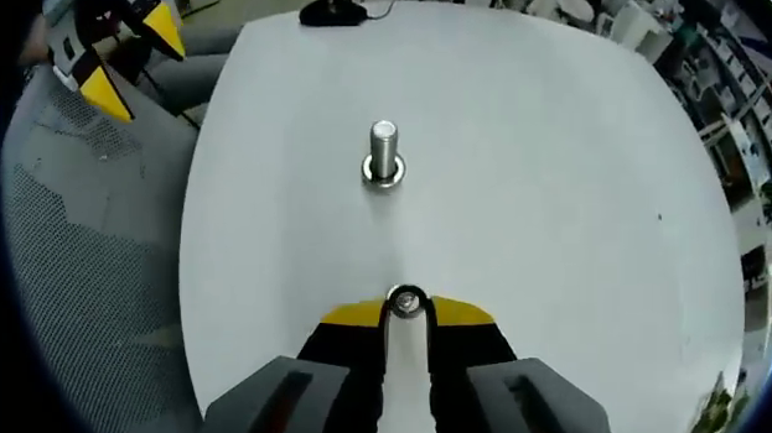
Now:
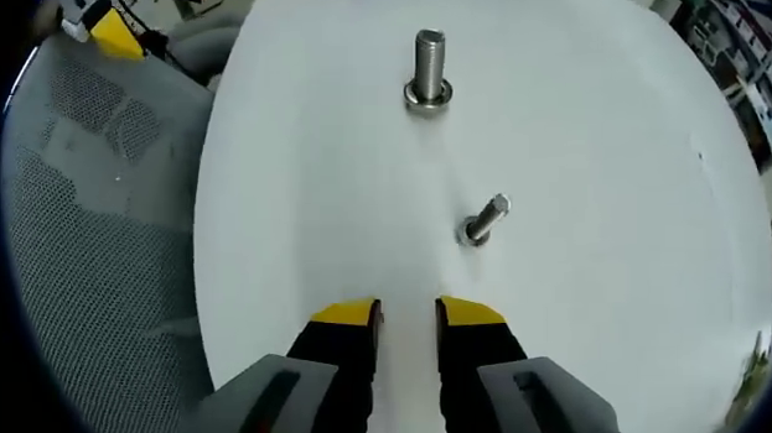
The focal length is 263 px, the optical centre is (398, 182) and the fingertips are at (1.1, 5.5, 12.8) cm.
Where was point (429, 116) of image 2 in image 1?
[384, 193]
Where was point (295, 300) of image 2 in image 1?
[274, 320]
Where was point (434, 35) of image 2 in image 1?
[388, 130]
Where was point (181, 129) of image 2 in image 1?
[165, 159]
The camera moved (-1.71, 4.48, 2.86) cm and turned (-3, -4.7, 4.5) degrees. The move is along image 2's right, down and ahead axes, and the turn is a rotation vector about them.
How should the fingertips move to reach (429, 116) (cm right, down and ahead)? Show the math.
In image 1: (384, 193)
Lens distortion: small
With the camera's turn undone = (384, 193) rotated by (3, 4.7, -4.5) degrees = (406, 179)
Disparity in y = 179 - 116 = 63 px
Pixels from centre = 179 - 182 = -3 px
Depth = (focal length * move down - pixels from centre * move ahead) / disparity = (263 * 4.48 - (-3) * 2.86) / 63 = (1178.24 - (-8.58)) / 63 = 1186.82 / 63 = 18.8 cm
Right of the camera ≈ 2.3 cm
Down from the camera ≈ -4.9 cm
Offset = (right, down, depth) - fingertips = (2.3, -4.9, 18.8) - (1.1, 5.5, 12.8) = (1.2, -10.4, 6.0) cm
Between the fingers? no
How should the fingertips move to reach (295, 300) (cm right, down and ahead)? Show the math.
In image 1: (274, 320)
Lens distortion: too large to triangulate
Estimated depth ≈ 14.2 cm
Right of the camera ≈ -6.4 cm
Down from the camera ≈ 7.3 cm
Offset = (right, down, depth) - fingertips = (-6.4, 7.3, 14.2) - (1.1, 5.5, 12.8) = (-7.5, 1.8, 1.4) cm
Between the fingers? no
